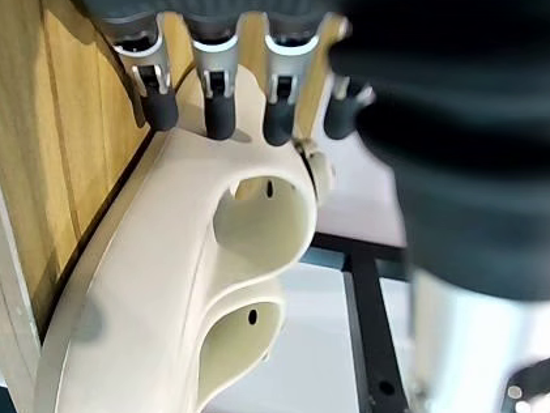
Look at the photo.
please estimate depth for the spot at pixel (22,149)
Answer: Depth: 106 mm.
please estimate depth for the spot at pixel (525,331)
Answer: Depth: 88 mm.
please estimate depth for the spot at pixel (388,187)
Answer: Depth: 370 mm.
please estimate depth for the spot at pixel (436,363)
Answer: Depth: 114 mm.
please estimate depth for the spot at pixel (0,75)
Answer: Depth: 92 mm.
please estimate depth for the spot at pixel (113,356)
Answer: Depth: 119 mm.
